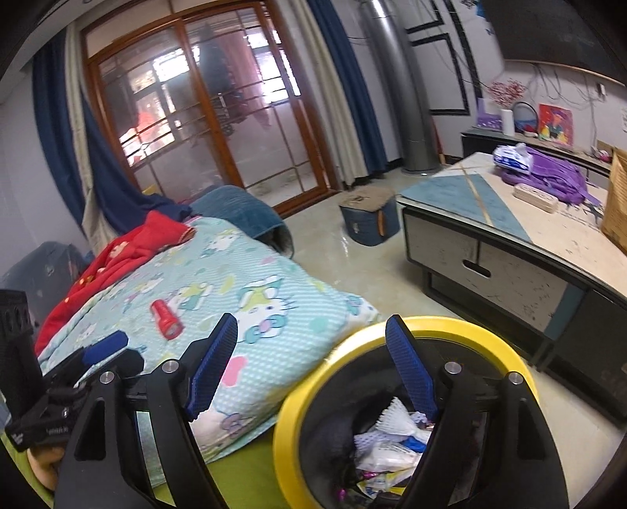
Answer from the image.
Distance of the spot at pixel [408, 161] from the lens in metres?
It's 2.04 meters away.
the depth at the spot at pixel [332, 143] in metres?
The camera is 1.94 meters from the spot at pixel [332, 143].
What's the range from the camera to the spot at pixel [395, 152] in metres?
The camera is 2.16 meters from the spot at pixel [395, 152].
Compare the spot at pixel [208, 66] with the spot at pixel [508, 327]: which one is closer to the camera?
The spot at pixel [508, 327].
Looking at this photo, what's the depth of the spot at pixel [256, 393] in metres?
0.20 meters or so.
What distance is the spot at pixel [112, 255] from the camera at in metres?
Roughly 0.63 meters.
